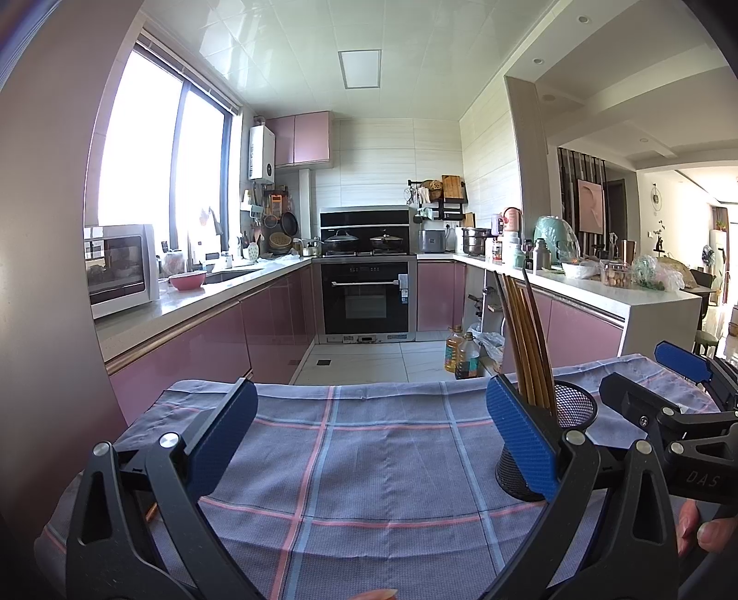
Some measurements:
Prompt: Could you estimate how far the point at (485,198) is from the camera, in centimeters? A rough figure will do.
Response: 231 cm from the camera.

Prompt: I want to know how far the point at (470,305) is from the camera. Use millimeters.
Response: It's about 2122 mm away.

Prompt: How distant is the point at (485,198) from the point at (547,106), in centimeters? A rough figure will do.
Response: ~127 cm

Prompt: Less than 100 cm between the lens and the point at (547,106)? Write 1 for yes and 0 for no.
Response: 0

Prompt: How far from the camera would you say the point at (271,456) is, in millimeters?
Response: It's 274 mm away.

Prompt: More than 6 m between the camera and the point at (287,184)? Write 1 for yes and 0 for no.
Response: 0

